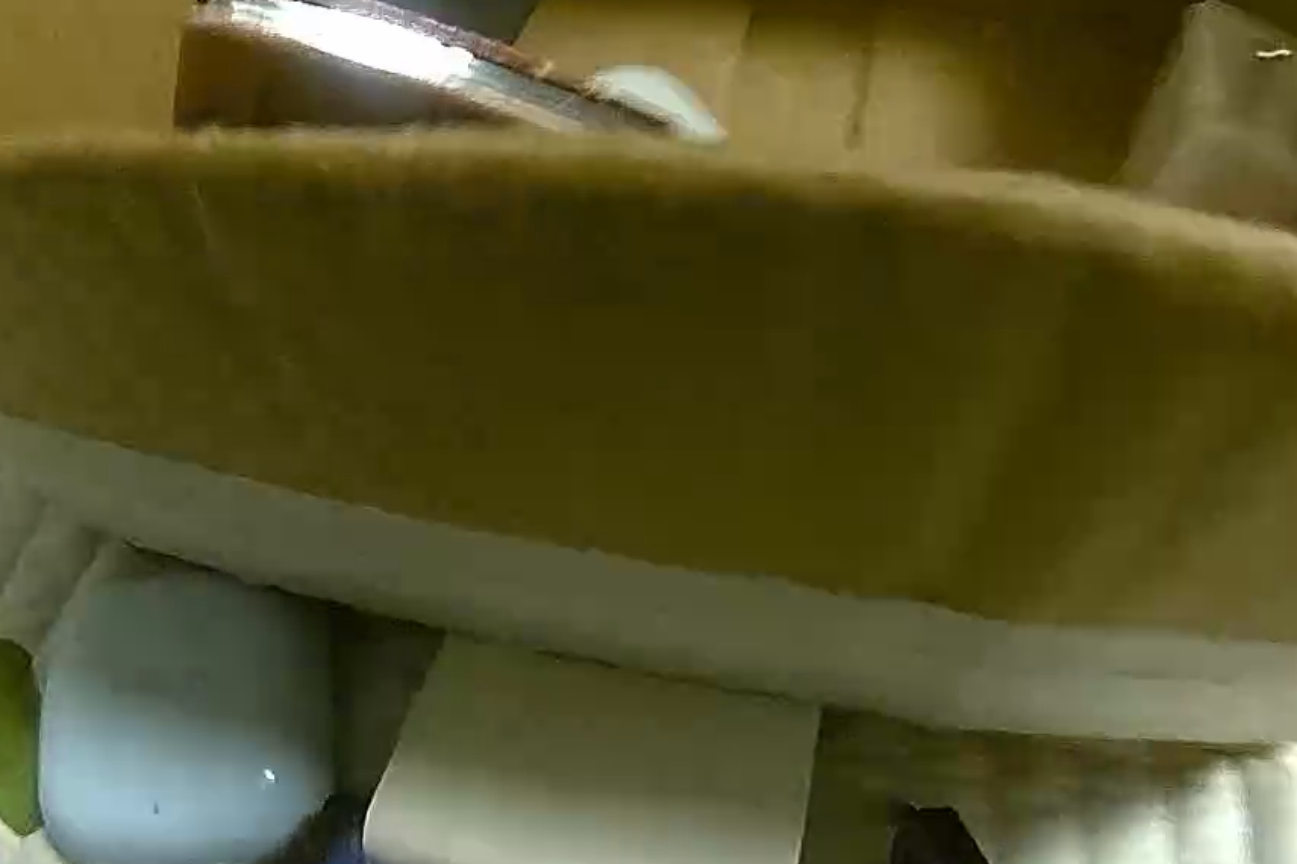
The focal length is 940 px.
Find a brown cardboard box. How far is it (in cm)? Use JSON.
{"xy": [644, 372], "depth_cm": 5.8}
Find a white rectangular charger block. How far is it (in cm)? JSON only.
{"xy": [599, 808], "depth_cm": 11.0}
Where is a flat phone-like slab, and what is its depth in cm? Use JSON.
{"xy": [399, 67], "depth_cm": 9.6}
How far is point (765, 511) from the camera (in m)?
0.072
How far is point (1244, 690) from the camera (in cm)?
8.6
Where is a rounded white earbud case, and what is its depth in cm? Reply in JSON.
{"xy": [176, 726], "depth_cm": 12.4}
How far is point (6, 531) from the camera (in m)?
0.150
